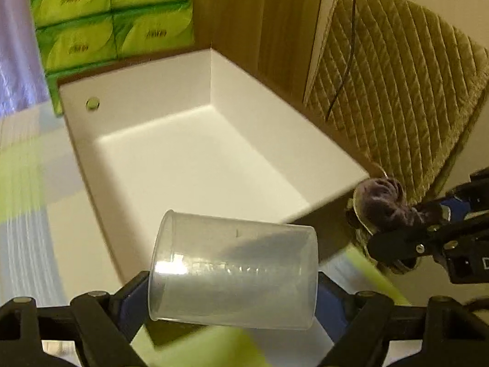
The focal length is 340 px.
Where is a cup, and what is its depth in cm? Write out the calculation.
Position in the image: (216, 271)
Endpoints: (151, 264), (317, 278)
Size in the image = sqrt((317 - 151)^2 + (278 - 264)^2) = 167 px
Real size: about 7.0 cm
Distance from the camera = focal length * real size / size in the image = 340 * 7.0 / 167 = 14.3 cm
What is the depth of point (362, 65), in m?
0.732
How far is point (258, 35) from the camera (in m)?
0.782
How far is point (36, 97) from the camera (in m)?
1.281
